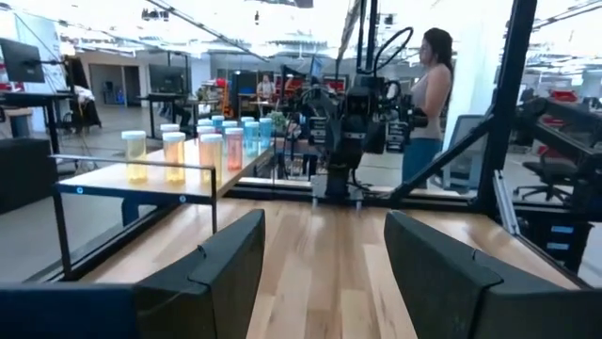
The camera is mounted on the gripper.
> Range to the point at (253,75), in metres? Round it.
4.19
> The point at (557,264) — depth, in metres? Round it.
0.51
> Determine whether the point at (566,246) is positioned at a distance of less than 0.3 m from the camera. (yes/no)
no
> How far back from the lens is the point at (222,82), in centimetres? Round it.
434
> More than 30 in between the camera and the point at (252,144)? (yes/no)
no
